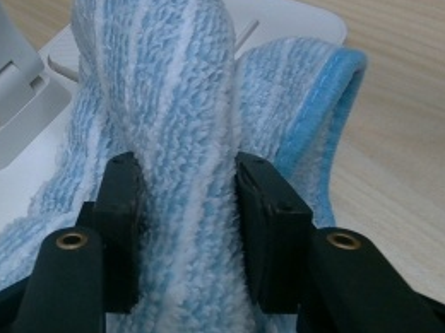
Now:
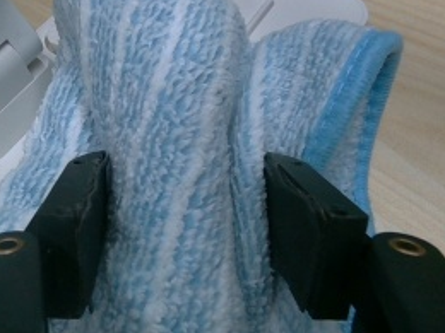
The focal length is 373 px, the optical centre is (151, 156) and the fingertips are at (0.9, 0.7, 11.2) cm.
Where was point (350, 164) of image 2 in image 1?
[315, 171]
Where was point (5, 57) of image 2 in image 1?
[10, 75]
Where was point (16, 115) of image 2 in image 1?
[20, 127]
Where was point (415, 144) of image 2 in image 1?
[390, 152]
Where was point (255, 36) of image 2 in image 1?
[239, 52]
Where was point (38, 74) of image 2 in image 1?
[40, 90]
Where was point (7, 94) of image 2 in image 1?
[11, 109]
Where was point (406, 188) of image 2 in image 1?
[380, 193]
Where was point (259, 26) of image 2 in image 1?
[245, 43]
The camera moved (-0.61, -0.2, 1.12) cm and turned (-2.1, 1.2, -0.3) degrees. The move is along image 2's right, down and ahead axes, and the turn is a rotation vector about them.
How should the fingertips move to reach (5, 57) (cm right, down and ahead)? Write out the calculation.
Match in image 1: (10, 75)
Lens distortion: small
Corrected for the turn = (10, 75) rotated by (2.1, -1.2, 0.3) degrees = (0, 59)
Disparity in x = 0 - 5 = -5 px, too small to triangulate
Depth by eye: about 12.5 cm
Right of the camera = (x - centre x) * depth / focal length = (5 - 151) * 12.5 / 373 = -4.9 cm
Down from the camera = (y - centre y) * depth / focal length = (57 - 156) * 12.5 / 373 = -3.3 cm
From the fingertips = (right, down, depth) - fingertips = (-4.9, -3.3, 12.5) - (0.9, 0.7, 11.2) = (-5.8, -4.0, 1.3) cm
If I closed now, would that point be between the fingertips? no
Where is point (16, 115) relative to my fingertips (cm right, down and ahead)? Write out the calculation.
Match in image 1: (20, 127)
Lens distortion: small
Corrected for the turn = (20, 127) rotated by (2.1, -1.2, 0.3) degrees = (11, 112)
Disparity in x = 11 - 16 = -5 px, too small to triangulate
Depth by eye: about 14.3 cm
Right of the camera = (x - centre x) * depth / focal length = (16 - 151) * 14.3 / 373 = -5.2 cm
Down from the camera = (y - centre y) * depth / focal length = (115 - 156) * 14.3 / 373 = -1.6 cm
From the fingertips = (right, down, depth) - fingertips = (-5.2, -1.6, 14.3) - (0.9, 0.7, 11.2) = (-6.1, -2.3, 3.1) cm
If I closed now, would that point be between the fingertips? no
